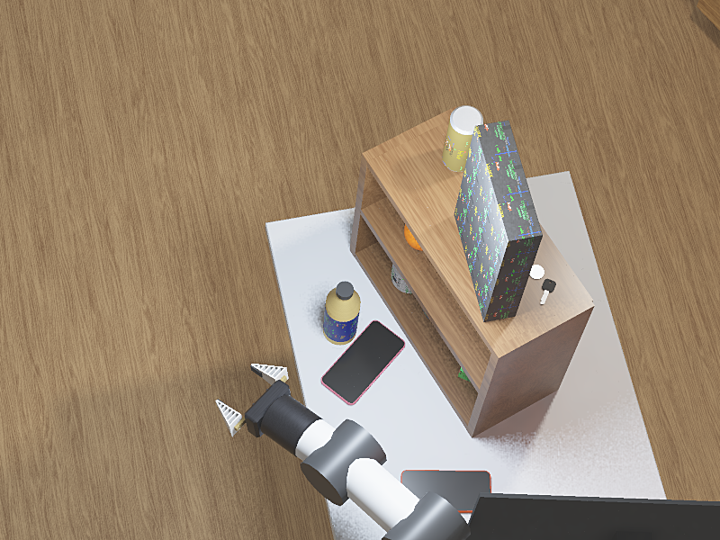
Operator: What would the phone at 363,363 measure tip to tip? (in centimeters) A rough figure will do. Spell it out.
Robot: sixteen centimetres
Operator: how wide the phone at 363,363 is? (in centimeters) A rough figure will do. Spell it out.
Robot: eight centimetres
Operator: Camera distance of the box at 497,220? (in centimeters) A rough figure will do. Spell it out.
Robot: two hundred seventy-five centimetres
